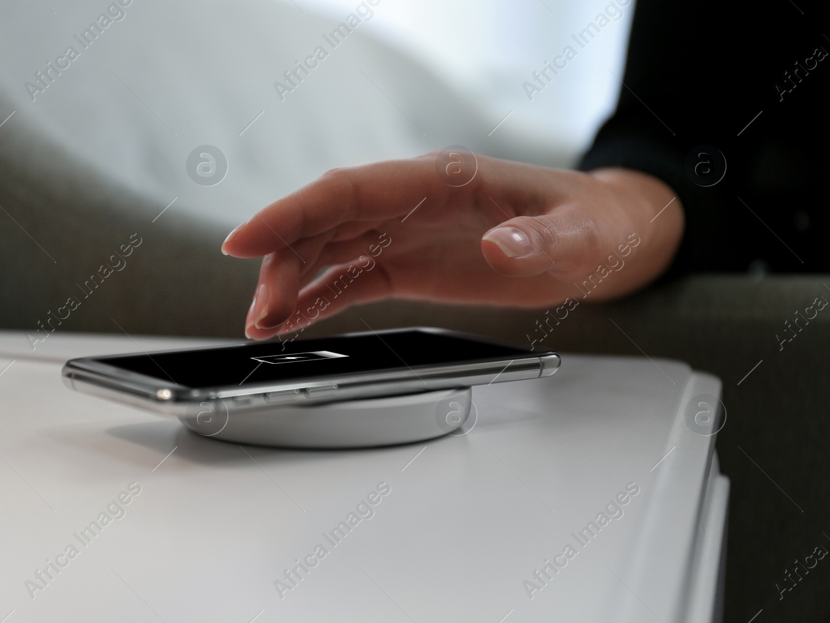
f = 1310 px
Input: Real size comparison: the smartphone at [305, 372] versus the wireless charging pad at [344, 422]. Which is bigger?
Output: smartphone
